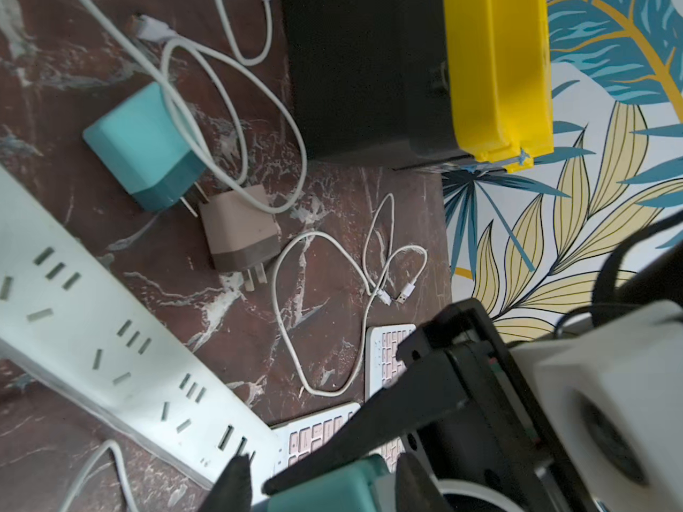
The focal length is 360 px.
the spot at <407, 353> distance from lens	18.8 cm.
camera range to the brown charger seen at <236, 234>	20.9 cm.
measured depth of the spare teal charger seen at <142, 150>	16.2 cm.
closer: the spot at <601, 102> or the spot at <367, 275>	The spot at <367, 275>.
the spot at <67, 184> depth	15.7 cm.
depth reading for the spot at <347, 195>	38.1 cm.
